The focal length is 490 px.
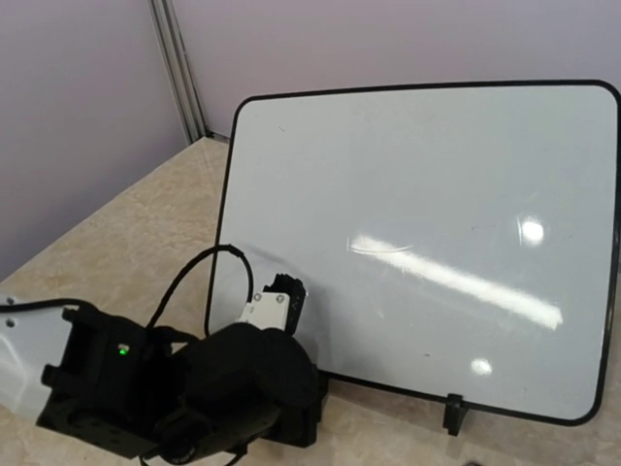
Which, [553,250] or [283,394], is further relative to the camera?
[553,250]

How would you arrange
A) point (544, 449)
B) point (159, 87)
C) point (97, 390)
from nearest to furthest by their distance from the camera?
point (97, 390) → point (544, 449) → point (159, 87)

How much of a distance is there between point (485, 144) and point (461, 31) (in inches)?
7.72

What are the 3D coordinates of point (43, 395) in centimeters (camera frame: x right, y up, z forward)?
(-15.0, -9.3, 25.6)

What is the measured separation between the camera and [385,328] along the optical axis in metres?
0.467

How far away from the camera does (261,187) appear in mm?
548

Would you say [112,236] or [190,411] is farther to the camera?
[112,236]

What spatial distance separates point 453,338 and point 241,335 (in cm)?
22.6

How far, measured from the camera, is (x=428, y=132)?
466 mm

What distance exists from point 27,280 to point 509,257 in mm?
671

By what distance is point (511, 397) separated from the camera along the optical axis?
0.406 meters

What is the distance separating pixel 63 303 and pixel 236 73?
2.080 ft

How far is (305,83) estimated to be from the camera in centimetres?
75.8

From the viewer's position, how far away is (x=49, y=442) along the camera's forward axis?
19.06 inches

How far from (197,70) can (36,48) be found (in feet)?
1.003

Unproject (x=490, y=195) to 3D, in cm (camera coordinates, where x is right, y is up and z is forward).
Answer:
(16.8, 3.4, 43.5)

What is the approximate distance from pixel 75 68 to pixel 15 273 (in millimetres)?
345

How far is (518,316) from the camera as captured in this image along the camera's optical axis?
41.4cm

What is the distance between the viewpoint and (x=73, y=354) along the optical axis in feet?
0.919

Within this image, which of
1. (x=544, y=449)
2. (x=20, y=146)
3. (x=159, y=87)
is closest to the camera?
(x=544, y=449)

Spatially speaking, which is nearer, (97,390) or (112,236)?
(97,390)

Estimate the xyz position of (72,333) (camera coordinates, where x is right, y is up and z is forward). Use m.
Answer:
(-0.146, -0.063, 0.289)

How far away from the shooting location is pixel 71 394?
0.856ft
